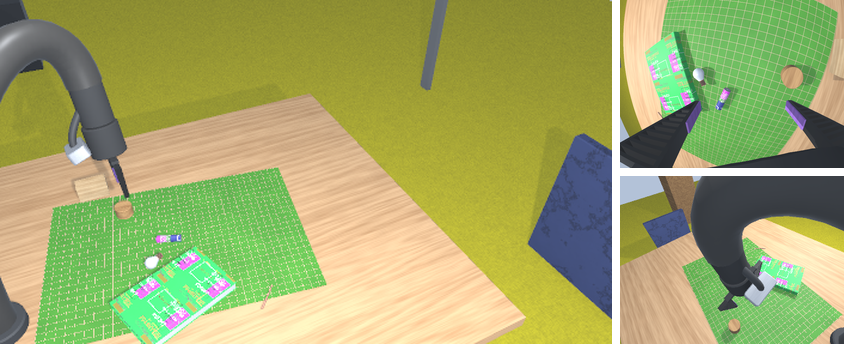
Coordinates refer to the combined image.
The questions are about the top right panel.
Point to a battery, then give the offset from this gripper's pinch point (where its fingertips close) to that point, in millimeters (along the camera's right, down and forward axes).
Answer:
(723, 99), offset (-29, 10, 126)

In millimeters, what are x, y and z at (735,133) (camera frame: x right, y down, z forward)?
(8, 122, 266)

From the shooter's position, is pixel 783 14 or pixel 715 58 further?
pixel 715 58

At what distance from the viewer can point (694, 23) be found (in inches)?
8.27

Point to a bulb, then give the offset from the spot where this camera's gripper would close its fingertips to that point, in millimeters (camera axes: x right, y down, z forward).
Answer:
(699, 76), offset (-74, -35, 118)

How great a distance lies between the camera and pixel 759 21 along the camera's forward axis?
0.583ft

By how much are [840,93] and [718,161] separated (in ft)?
1.289

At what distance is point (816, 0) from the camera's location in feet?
0.434

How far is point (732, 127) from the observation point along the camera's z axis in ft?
0.857

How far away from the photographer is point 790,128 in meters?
0.222

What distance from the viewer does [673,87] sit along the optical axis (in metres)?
0.254

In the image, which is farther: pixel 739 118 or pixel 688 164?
pixel 688 164

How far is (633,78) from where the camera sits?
33.7 centimetres

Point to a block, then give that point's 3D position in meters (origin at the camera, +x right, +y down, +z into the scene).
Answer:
(838, 58), at (0.180, -0.043, 0.136)

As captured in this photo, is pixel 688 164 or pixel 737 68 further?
pixel 688 164

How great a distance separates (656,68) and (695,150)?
29.4 centimetres

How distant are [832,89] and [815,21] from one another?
0.134 meters

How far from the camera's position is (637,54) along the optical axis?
29.3 cm

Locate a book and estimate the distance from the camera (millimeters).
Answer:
[671, 73], 244 millimeters

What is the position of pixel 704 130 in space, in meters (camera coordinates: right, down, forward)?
(-0.076, 0.126, 0.292)

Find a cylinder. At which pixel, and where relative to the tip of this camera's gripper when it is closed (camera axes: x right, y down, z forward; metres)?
(792, 76), offset (0.085, -0.031, 0.068)

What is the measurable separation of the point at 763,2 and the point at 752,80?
0.148 metres
